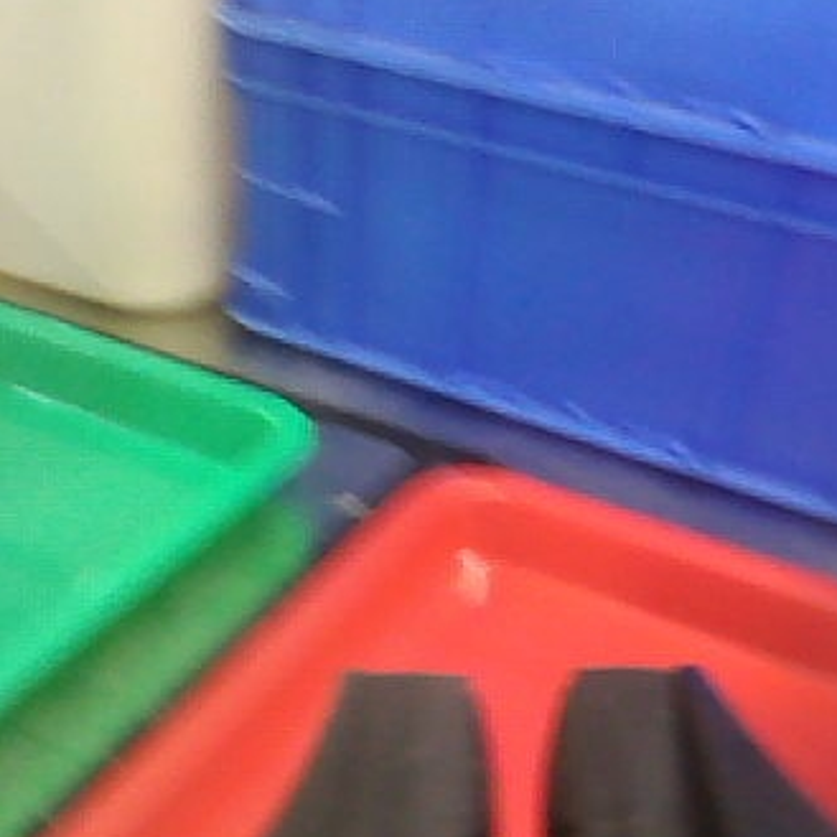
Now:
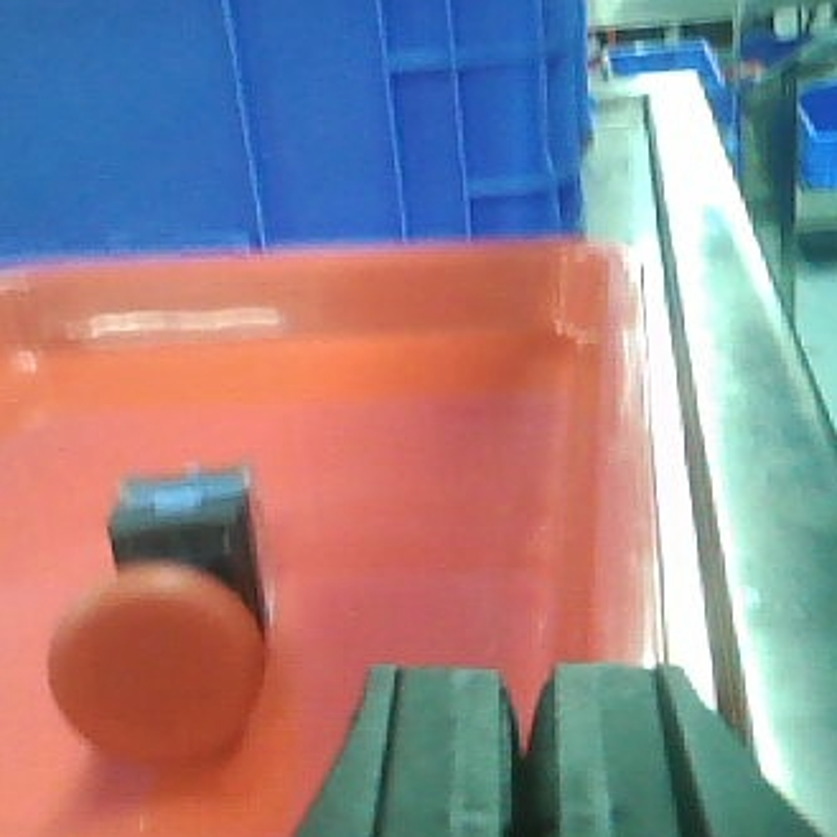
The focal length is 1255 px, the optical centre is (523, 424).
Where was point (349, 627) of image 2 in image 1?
out of view
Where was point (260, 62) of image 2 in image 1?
[768, 318]
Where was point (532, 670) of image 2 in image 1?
out of view
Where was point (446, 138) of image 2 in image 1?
out of view
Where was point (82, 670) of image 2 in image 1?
out of view
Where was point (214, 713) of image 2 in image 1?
out of view
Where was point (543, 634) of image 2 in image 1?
out of view
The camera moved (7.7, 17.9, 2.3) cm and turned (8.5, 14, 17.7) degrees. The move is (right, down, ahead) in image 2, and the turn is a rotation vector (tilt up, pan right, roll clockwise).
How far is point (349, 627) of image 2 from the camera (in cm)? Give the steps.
Same point in image 1: out of view, so can't triangulate
Estimated depth ≈ 30.0 cm
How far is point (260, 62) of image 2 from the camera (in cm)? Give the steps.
Same point in image 1: (768, 318)
Lens distortion: small
With the camera's turn undone = (768, 318) rotated by (-8.5, -14, -17.7) degrees = (448, 481)
Shift in y = 481 - 62 = 419 px
Pixels from centre = 481 - 424 = 57 px
Depth = (focal length × move down - pixels from centre × move ahead) / shift = (1255 × 17.9 - 57 × 2.3) / 419 = (22464.5 - 131.1) / 419 = 22333.4 / 419 = 53.3 cm
